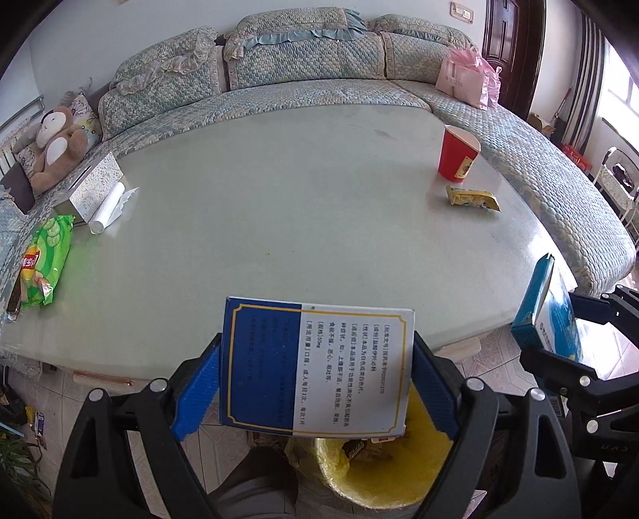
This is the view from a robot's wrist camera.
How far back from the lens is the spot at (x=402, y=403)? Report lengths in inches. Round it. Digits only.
4
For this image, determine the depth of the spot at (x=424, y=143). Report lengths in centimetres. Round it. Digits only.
45
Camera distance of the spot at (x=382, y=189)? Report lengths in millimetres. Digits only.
354
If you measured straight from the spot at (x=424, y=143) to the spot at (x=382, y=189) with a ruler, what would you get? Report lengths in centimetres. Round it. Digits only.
23
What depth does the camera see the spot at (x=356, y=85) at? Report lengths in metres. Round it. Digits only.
0.99
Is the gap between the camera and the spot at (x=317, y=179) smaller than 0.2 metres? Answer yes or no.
no
